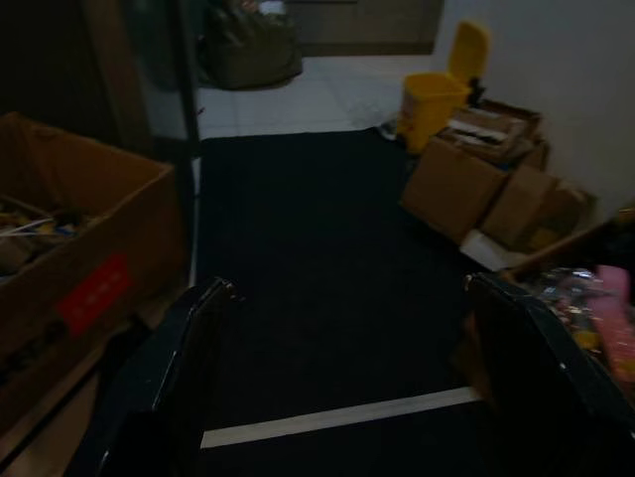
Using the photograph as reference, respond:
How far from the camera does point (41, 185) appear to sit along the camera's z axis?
70.8 centimetres

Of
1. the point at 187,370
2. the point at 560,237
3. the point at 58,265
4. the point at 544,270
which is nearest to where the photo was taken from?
the point at 187,370

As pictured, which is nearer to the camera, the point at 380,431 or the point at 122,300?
the point at 122,300

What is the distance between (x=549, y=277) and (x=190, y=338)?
808 mm

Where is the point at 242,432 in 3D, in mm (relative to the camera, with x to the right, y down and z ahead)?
(-164, 401, 838)

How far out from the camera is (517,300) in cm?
8.9

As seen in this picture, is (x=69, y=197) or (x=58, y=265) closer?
(x=58, y=265)

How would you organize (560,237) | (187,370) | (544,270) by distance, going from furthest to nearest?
1. (560,237)
2. (544,270)
3. (187,370)

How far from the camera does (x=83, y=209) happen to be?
719 millimetres

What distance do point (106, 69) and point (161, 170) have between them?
0.268 meters

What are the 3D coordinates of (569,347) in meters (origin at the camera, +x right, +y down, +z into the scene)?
(0.045, 0.020, 0.075)

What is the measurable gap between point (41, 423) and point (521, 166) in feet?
3.937

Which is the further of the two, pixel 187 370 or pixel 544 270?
pixel 544 270

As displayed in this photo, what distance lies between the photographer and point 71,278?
0.473 metres

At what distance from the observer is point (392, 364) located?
0.978 meters

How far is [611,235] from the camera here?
87.0cm

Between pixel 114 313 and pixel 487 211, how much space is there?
987 millimetres

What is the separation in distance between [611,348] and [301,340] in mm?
634

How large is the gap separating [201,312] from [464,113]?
1.251 metres

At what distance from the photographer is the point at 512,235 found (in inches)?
42.49

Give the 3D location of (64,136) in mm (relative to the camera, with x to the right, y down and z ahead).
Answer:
(-400, -157, 629)

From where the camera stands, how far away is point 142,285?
23.44 inches

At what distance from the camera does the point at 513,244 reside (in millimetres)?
1078
